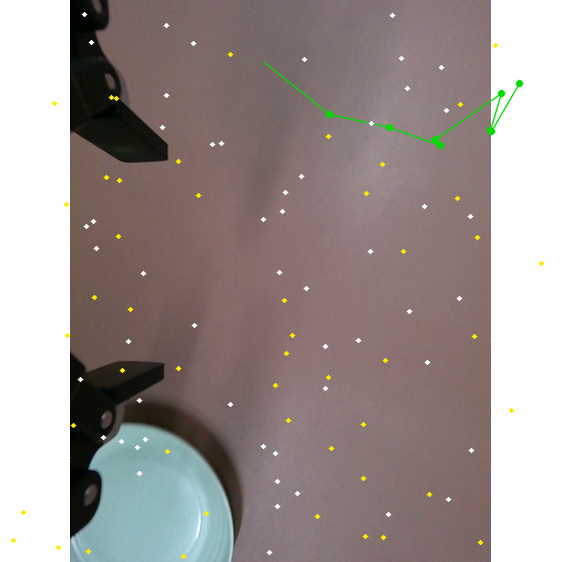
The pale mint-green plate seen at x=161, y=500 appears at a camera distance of 0.336 m.
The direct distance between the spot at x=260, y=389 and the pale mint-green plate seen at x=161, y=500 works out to 0.150 m.
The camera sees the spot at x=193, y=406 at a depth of 0.342 m.
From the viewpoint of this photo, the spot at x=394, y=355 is 0.320 m away.
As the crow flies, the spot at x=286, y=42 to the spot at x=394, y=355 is 0.327 m.
